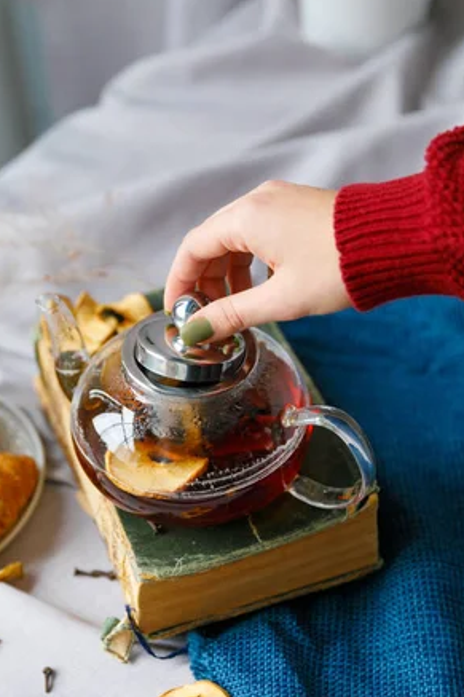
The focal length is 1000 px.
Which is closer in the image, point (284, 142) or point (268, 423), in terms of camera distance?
point (268, 423)

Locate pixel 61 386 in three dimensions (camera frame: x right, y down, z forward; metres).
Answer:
(-0.14, 0.03, 0.83)

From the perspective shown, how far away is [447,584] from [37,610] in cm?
32

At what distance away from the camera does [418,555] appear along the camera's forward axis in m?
0.78

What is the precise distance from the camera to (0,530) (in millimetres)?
808

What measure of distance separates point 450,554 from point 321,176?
1.53ft

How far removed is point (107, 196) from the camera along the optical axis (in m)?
1.10

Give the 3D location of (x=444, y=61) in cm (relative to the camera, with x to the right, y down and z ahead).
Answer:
(26, -35, 124)

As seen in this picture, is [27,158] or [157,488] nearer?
[157,488]

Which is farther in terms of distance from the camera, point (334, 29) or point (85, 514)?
point (334, 29)

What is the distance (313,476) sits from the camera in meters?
0.76

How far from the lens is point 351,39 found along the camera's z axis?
1.23 metres

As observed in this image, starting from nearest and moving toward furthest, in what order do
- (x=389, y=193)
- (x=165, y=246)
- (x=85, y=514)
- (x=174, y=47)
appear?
(x=389, y=193) → (x=85, y=514) → (x=165, y=246) → (x=174, y=47)

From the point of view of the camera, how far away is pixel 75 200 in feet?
3.72

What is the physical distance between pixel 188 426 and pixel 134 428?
0.13ft

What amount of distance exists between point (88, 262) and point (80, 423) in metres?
0.37

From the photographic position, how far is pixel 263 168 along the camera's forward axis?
3.67ft

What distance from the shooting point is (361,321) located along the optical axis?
40.4 inches

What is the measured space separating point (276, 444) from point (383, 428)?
20cm

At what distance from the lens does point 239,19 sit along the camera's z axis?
134 centimetres

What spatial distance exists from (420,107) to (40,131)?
28.7 inches

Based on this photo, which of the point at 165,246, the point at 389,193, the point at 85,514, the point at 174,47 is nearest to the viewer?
the point at 389,193

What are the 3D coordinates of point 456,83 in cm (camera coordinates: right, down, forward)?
(26, -31, 120)
